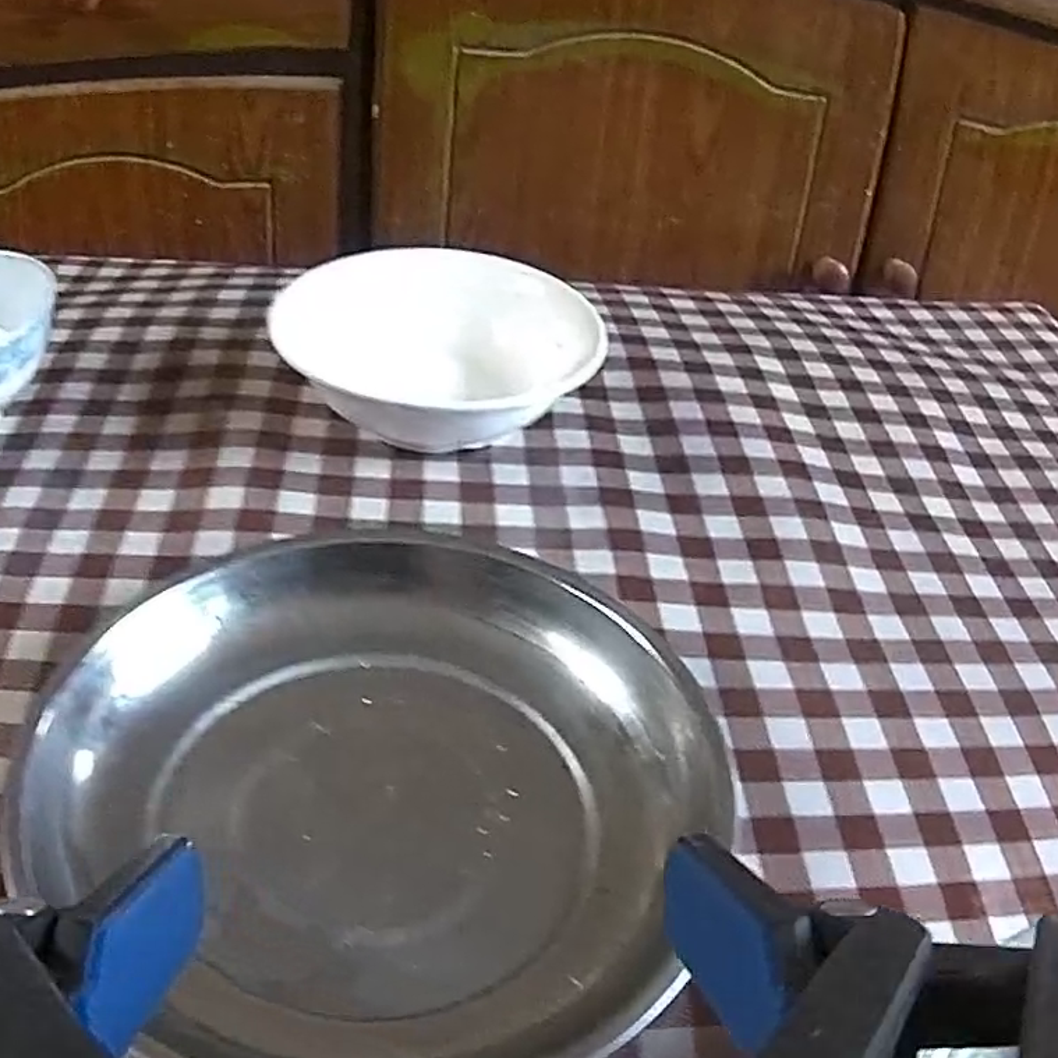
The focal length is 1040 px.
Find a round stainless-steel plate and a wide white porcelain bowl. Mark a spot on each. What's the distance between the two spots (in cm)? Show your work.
Round stainless-steel plate: pixel (365, 825), depth ~ 31.6 cm
Wide white porcelain bowl: pixel (438, 347), depth ~ 51.1 cm
Gap across the image ~ 20.1 cm
Depth gap = 51.1 - 31.6 = 19.5 cm
Distance = sqrt(gap across the image**2 + depth gap**2) = sqrt(20.1**2 + 19.5**2) = 28.0 cm
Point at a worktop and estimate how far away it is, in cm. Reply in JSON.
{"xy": [930, 533], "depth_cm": 45.4}
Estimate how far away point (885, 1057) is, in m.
0.075
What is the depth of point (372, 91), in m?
0.696
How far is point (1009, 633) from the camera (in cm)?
40.0
